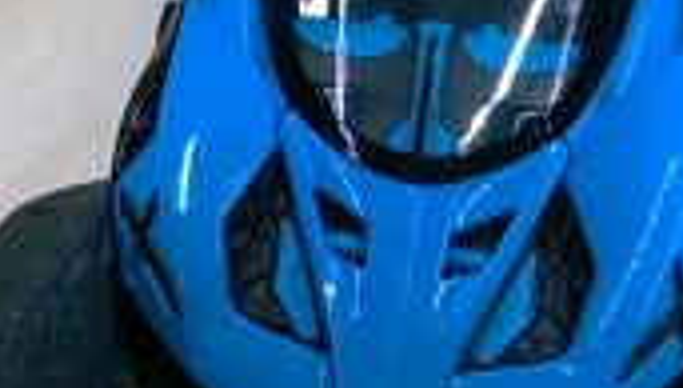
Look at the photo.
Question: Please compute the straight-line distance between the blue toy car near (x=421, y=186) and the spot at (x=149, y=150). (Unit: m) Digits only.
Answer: 0.028

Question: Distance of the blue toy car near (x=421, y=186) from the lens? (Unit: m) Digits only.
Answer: 0.083

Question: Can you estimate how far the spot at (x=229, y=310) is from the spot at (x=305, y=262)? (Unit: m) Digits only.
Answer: 0.008

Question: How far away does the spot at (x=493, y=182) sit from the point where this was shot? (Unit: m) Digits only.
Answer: 0.083

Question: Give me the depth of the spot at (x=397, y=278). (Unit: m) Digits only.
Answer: 0.081

